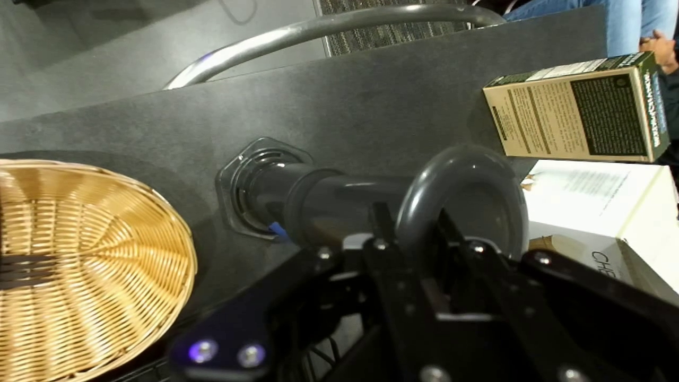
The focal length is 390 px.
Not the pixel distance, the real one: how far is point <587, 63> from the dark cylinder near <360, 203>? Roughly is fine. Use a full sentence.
A straight line from point <587, 63> to the dark cylinder near <360, 203> would be 35 centimeters long.
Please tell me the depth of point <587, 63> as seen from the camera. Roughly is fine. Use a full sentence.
From the lens, point <587, 63> is about 41 centimeters away.
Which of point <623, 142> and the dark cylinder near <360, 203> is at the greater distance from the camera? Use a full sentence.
Between point <623, 142> and the dark cylinder near <360, 203>, the more distant from the lens is point <623, 142>.
